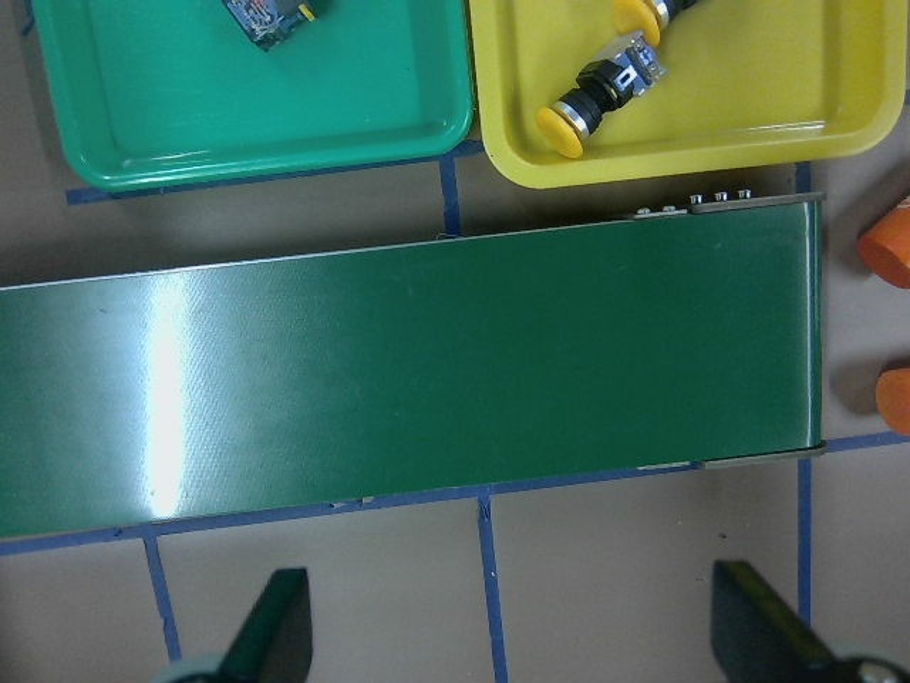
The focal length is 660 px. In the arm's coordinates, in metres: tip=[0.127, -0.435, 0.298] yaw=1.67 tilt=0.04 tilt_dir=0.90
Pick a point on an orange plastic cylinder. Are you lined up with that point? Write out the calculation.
Orange plastic cylinder: at (883, 248)
Going straight down, the gripper lands at: (468, 384)
Error right in the picture ~ 0.269 m
Error up in the picture ~ 0.074 m
Picture right, in the arm's axes = (cos(yaw), sin(yaw)) = (cos(1.67), sin(1.67)) = (-0.099, 0.995)
Picture up, in the arm's axes = (-sin(yaw), cos(yaw)) = (-0.995, -0.099)
Move = error right * picture right + error up * picture up = 0.269 * (-0.099, 0.995) + 0.074 * (-0.995, -0.099) = (-0.100, 0.260) m
Goal = tip + move = (0.127, -0.435) + (-0.100, 0.260) = (0.027, -0.175) m
Distance to move = sqrt((-0.100)**2 + 0.260**2) = 0.279 m
Lined up (within 0.02 m)? 0.279 >= 0.02, so no
